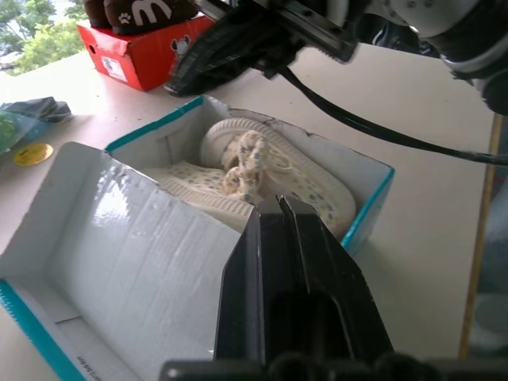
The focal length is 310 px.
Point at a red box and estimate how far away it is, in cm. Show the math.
Location: (141, 61)
Opposite edges: (145, 33), (148, 90)
Size in the image = sqrt((148 - 145)^2 + (90 - 33)^2) = 57 px
Real size: about 8.8 cm
Distance from the camera = focal length * real size / size in the image = 310 * 8.8 / 57 = 47.9 cm
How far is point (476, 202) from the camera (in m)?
0.335
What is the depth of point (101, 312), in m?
0.240
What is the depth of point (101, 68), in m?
0.574
